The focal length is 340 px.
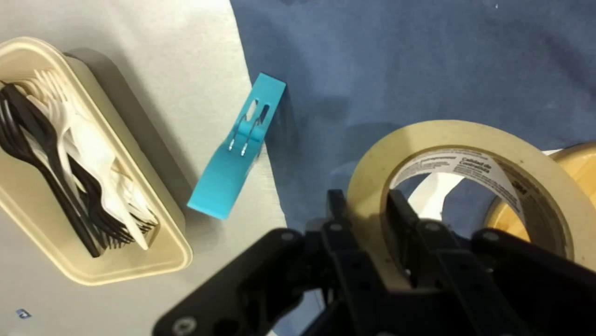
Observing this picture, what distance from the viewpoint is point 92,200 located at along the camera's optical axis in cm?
34.0

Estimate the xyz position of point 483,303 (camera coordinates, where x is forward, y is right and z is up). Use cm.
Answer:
(8.1, 4.4, -3.2)

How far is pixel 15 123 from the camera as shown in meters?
0.300

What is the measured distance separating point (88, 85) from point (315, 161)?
0.614 ft

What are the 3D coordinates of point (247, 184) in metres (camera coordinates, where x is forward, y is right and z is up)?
(0.324, -0.048, -0.014)

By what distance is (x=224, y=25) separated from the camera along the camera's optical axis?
0.249 m

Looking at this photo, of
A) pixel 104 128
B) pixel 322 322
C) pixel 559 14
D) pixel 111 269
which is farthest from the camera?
pixel 111 269

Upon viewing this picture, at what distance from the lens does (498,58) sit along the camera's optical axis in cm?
22.7

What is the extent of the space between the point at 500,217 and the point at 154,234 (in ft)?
1.071

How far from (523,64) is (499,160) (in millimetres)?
110

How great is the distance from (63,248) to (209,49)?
0.263 meters

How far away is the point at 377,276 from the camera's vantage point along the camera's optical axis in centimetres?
9.4

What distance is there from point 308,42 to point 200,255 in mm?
264

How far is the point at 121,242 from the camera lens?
371 mm

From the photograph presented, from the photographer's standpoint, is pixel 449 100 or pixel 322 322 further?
pixel 449 100

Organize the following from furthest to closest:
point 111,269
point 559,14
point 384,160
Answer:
point 111,269
point 559,14
point 384,160

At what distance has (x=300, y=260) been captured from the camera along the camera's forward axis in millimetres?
118

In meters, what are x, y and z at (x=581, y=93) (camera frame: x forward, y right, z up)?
(0.231, 0.190, 0.051)

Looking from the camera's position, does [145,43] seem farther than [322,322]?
Yes

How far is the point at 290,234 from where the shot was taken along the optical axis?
0.398ft

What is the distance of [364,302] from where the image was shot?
0.082 meters

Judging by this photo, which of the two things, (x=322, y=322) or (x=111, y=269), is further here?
(x=111, y=269)

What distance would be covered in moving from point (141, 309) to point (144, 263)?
150mm
